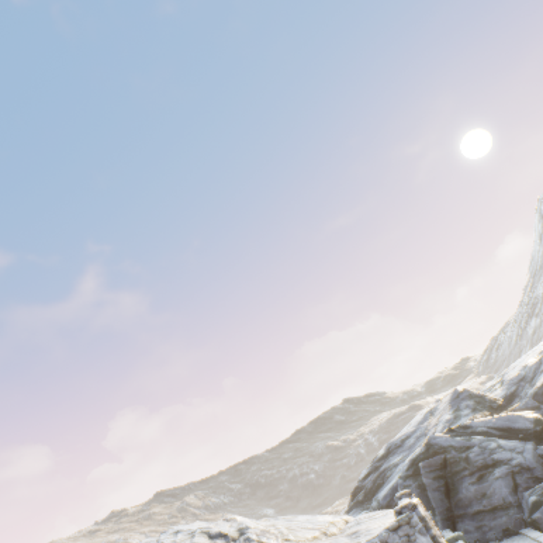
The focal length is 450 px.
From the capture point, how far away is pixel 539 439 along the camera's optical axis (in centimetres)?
2083

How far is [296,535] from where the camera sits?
22401 mm

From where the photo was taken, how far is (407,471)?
77.9 ft

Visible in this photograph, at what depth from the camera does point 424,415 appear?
31.3 m

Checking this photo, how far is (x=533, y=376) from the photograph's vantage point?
101 ft

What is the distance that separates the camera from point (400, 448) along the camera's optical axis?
29.9 metres

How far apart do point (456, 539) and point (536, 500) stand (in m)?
3.68

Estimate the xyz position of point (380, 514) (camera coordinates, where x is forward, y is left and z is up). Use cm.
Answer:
(2237, -541, -1251)

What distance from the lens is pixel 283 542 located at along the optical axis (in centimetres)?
1851

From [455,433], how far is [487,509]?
393 cm

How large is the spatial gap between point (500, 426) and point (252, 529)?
495 inches

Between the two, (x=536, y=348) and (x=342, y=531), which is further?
(x=536, y=348)

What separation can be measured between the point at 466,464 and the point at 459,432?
2175mm

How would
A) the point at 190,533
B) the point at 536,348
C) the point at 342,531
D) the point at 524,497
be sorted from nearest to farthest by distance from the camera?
the point at 524,497, the point at 190,533, the point at 342,531, the point at 536,348

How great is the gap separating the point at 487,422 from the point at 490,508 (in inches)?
169

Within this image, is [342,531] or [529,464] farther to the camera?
[342,531]

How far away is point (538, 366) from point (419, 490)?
13849mm

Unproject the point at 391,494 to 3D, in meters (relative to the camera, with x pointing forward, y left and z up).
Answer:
(24.43, -6.45, -12.46)

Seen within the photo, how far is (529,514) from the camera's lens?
17766 millimetres

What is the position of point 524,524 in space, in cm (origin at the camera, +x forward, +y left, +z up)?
(1790, -972, -1005)

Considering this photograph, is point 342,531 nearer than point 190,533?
No

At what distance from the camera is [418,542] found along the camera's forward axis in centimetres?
1197

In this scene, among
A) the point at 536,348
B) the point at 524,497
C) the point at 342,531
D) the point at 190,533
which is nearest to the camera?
the point at 524,497
